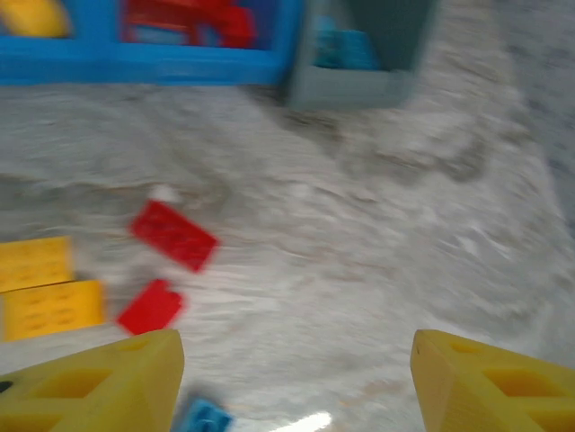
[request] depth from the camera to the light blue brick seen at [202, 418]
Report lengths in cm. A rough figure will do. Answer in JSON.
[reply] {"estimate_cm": 25}
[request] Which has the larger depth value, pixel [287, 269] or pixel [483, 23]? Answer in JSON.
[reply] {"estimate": "pixel [483, 23]"}
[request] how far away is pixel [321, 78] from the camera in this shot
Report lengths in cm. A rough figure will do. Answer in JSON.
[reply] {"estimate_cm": 33}
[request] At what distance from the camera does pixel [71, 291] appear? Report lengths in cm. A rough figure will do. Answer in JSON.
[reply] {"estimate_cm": 24}
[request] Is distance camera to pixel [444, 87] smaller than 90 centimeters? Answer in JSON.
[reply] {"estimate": true}
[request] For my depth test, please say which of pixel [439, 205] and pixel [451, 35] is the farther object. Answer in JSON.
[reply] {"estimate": "pixel [451, 35]"}
